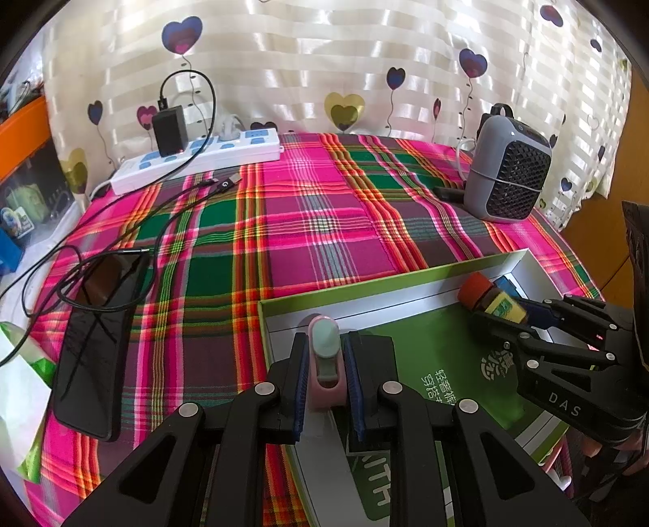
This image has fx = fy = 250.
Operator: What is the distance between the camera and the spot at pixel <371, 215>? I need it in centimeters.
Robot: 23.2 cm
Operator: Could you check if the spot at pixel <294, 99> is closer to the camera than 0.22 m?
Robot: nope
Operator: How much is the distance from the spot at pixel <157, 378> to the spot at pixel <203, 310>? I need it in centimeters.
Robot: 5.8 cm
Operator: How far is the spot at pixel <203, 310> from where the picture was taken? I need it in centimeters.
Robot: 15.7 cm
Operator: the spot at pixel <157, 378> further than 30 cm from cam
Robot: nope
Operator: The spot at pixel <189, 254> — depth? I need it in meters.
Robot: 0.188 m
